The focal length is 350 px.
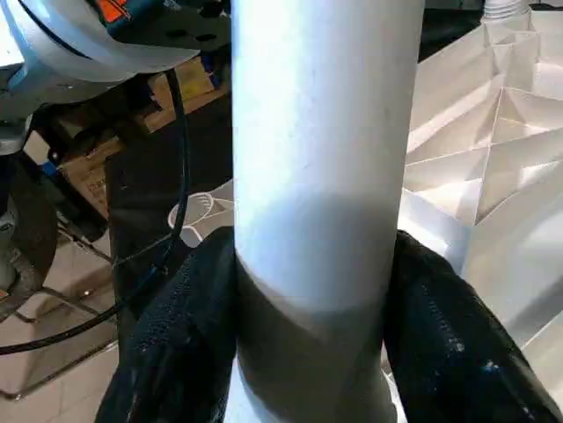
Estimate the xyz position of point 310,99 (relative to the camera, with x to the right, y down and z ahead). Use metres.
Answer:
(0.005, -0.022, 0.064)

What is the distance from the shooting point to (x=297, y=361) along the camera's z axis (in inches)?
3.17

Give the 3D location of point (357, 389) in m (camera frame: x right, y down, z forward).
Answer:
(0.019, 0.043, 0.086)

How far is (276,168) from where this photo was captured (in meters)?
0.069

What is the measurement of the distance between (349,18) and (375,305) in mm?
60

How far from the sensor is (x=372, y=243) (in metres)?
0.075

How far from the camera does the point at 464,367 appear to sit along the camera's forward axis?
61mm

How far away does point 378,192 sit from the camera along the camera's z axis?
7.4 cm

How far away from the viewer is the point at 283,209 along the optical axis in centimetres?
7.1

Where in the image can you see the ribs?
(493,132)

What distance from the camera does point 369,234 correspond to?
74 millimetres

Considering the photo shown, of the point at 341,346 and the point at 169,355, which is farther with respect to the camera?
the point at 341,346

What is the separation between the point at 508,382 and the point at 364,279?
30 millimetres

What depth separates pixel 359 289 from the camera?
0.247 feet

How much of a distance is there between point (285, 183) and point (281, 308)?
2.8 centimetres

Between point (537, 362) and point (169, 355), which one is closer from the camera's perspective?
point (169, 355)

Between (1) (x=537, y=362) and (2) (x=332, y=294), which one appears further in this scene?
(1) (x=537, y=362)
